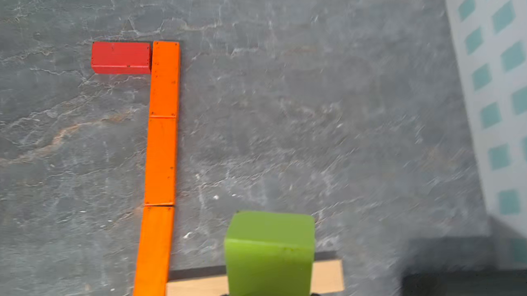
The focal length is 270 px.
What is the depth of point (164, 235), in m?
0.276
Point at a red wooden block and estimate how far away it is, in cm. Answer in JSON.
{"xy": [116, 58], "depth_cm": 31.3}
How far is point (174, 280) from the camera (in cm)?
28.0
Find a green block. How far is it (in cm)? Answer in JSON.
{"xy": [271, 242], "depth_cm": 7.5}
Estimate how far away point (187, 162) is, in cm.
31.3
